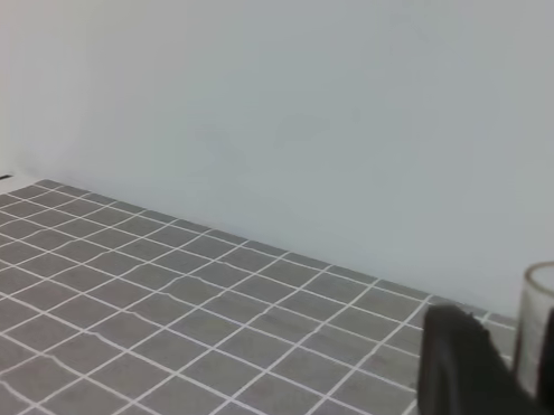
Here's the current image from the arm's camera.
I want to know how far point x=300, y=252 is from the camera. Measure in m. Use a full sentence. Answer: The depth of point x=300, y=252 is 0.644 m.
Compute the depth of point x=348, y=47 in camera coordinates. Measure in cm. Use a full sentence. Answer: The distance between the lens and point x=348, y=47 is 55.1 cm.
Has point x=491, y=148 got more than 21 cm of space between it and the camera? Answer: Yes
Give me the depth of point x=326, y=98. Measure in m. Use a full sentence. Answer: Point x=326, y=98 sits 0.578 m from the camera.
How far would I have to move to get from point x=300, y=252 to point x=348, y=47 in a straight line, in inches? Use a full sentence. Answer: The distance separating point x=300, y=252 and point x=348, y=47 is roughly 7.8 in.
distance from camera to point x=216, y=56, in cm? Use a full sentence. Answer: Point x=216, y=56 appears at a camera distance of 62.8 cm.
